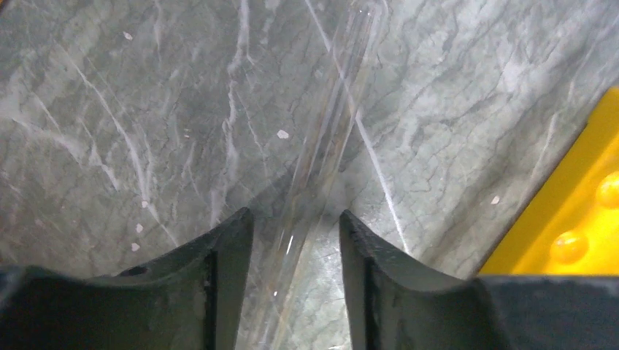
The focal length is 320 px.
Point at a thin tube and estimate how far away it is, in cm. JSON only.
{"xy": [362, 22], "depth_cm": 12.9}
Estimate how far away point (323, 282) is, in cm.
16.4
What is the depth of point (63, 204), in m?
0.149
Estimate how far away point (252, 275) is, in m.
0.162
